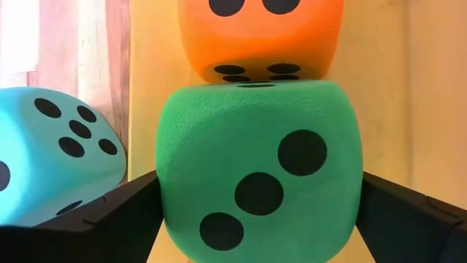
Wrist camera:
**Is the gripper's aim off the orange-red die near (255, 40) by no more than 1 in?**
nope

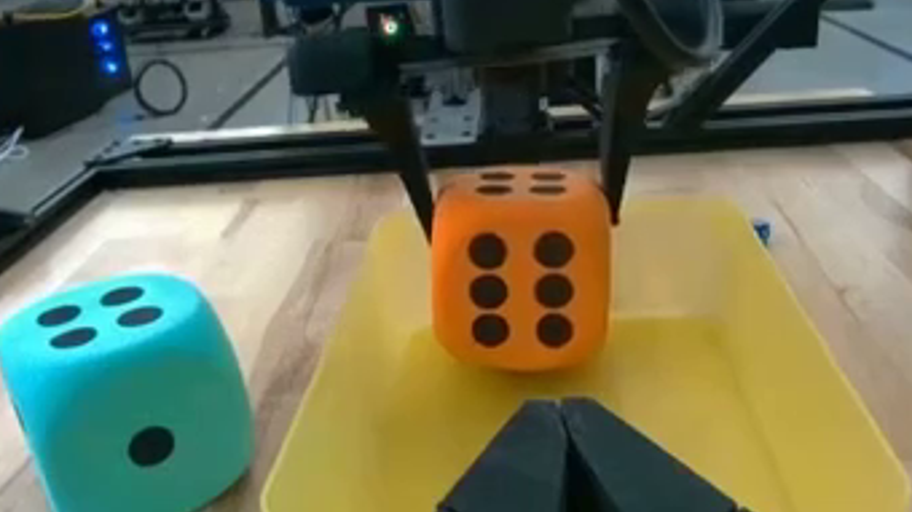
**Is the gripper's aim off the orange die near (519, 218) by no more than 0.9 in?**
nope

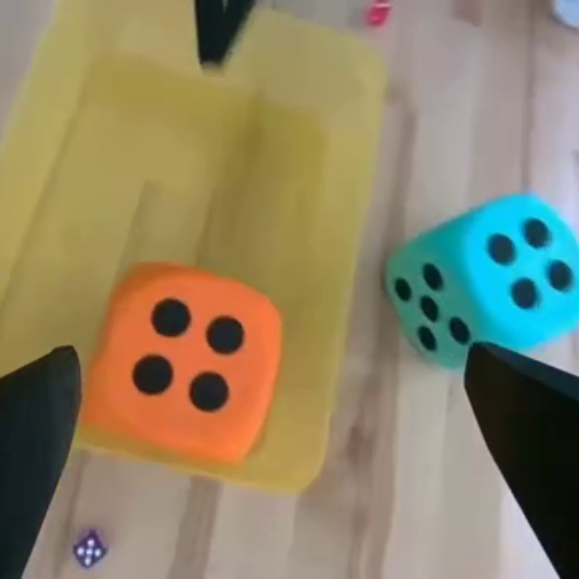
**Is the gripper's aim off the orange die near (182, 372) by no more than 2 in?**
nope

